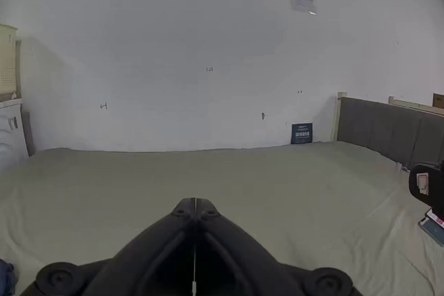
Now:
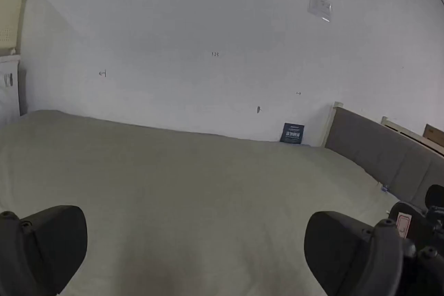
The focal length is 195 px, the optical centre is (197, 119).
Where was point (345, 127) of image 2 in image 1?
[354, 115]
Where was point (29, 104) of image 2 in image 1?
[36, 144]
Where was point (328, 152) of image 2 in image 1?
[342, 145]
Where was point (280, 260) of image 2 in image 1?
[307, 263]
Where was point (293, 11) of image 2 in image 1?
[277, 11]
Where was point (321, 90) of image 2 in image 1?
[322, 84]
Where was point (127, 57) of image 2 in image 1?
[125, 86]
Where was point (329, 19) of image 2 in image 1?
[315, 12]
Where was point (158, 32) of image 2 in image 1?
[150, 57]
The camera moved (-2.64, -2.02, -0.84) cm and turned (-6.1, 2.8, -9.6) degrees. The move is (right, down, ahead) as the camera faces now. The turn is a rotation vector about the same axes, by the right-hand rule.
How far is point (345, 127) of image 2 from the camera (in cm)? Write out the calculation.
Same point in image 1: (354, 115)
Lens distortion: too large to triangulate
Estimated depth: about 103.8 cm
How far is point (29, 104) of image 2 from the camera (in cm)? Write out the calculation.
Same point in image 1: (36, 144)
Lens distortion: too large to triangulate
Estimated depth: about 103.8 cm
